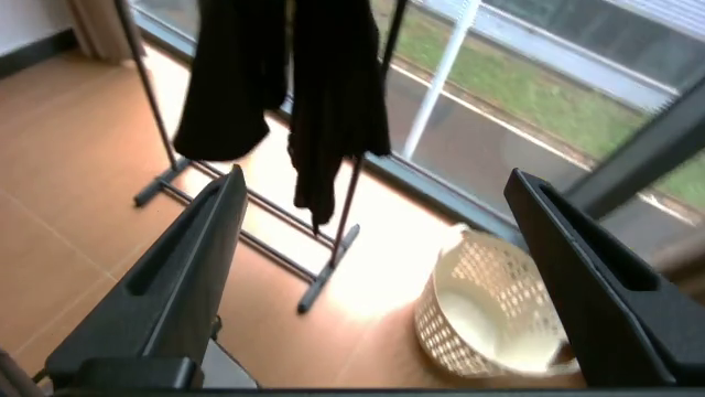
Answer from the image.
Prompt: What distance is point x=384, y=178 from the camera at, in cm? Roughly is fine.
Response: The camera is 149 centimetres from point x=384, y=178.

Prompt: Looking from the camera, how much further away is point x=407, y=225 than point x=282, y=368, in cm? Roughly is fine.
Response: The gap is 31 centimetres.

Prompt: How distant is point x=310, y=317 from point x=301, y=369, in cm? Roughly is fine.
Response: It comes to 16 centimetres.

